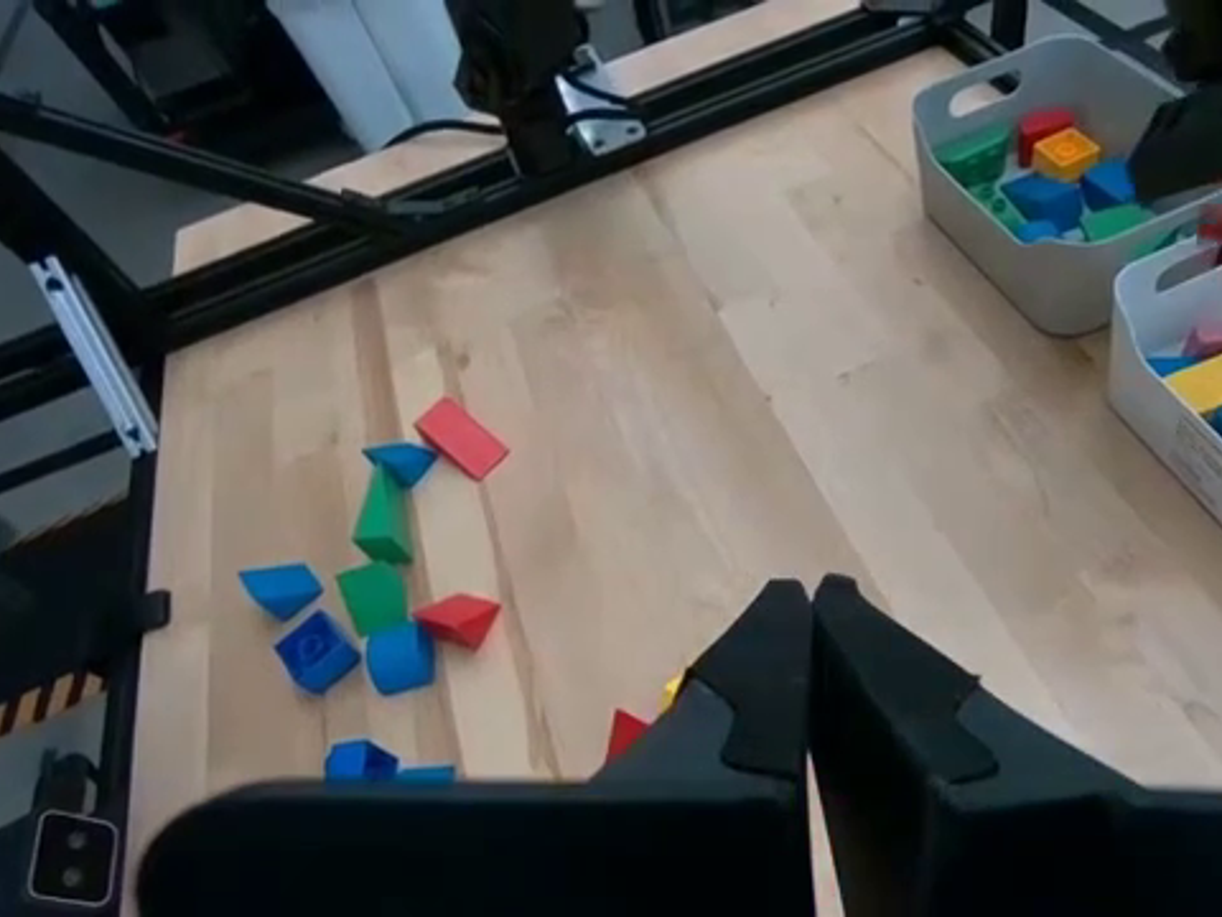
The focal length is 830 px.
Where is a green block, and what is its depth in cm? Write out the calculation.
Position in the image: (367, 584)
Edge pixels: (364, 567), (385, 627)
Size in the image = √((385 - 364)² + (627 - 567)²) = 64 px
True size ≈ 3.7 cm
Depth = focal length · true size / size in the image = 830 · 3.7 / 64 = 48.0 cm
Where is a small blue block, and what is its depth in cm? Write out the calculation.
Position in the image: (316, 653)
Edge pixels: (295, 626), (337, 678)
Size in the image = √((337 - 295)² + (678 - 626)²) = 67 px
True size ≈ 3.9 cm
Depth = focal length · true size / size in the image = 830 · 3.9 / 67 = 48.3 cm
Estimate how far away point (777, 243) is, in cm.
62.7
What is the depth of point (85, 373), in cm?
67.8
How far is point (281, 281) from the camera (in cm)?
69.1
